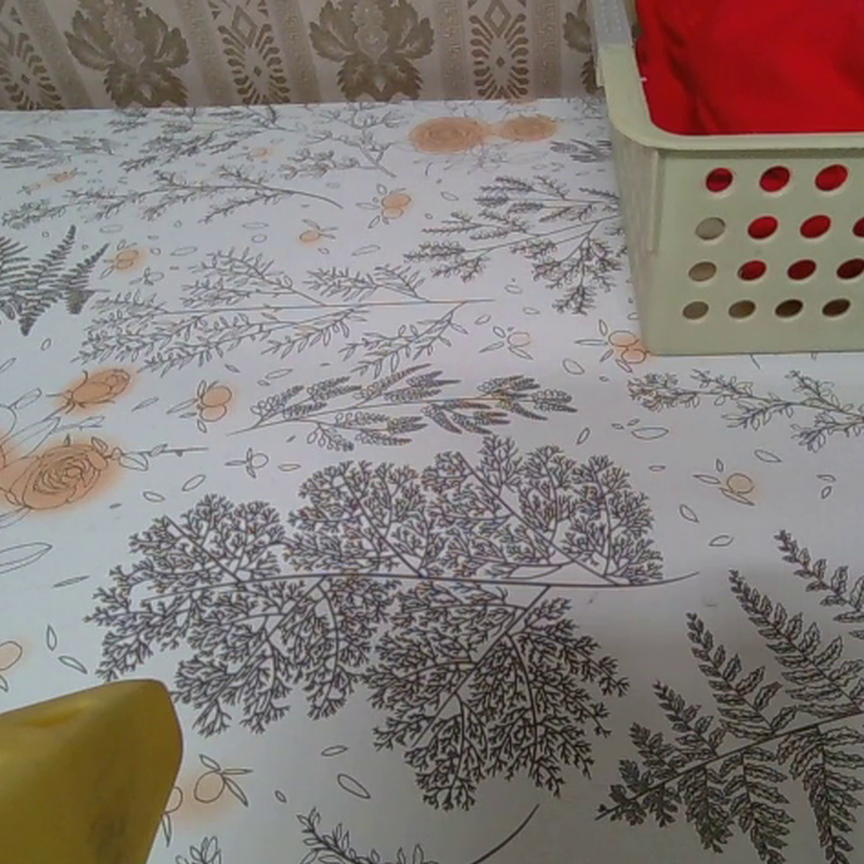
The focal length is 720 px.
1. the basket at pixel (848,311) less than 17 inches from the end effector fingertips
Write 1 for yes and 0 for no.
1
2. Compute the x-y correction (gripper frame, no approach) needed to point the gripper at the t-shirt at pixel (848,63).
right: 4.5 inches, up: 3.4 inches
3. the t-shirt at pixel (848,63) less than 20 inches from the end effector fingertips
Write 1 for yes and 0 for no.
1
